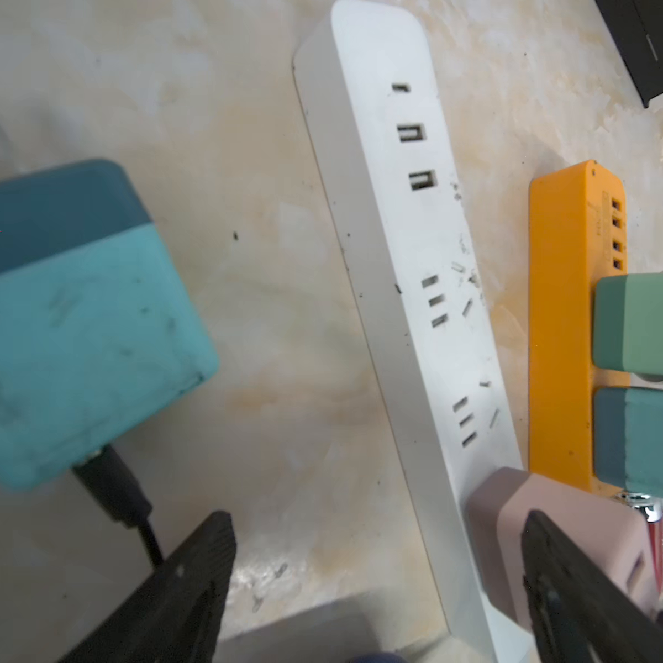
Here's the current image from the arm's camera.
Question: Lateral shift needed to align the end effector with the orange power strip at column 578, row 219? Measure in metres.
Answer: Estimate: 0.098 m to the right.

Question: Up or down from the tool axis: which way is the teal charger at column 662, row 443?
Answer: In the tool frame, pointing straight at the teal charger at column 662, row 443 requires the gripper to move down.

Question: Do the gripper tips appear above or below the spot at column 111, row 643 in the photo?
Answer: The gripper tips appear above the spot at column 111, row 643 in the photo.

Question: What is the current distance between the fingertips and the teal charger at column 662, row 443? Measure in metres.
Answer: approx 0.129 m

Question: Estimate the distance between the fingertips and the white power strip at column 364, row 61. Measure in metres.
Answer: Approximately 0.123 m.

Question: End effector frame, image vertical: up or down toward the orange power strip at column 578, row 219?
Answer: Go up to aim at the orange power strip at column 578, row 219.

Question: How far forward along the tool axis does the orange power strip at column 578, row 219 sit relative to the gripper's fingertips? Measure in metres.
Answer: 0.123 m along the approach axis.

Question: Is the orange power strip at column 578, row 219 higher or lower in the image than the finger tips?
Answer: In the image, the orange power strip at column 578, row 219 appears higher than the finger tips.

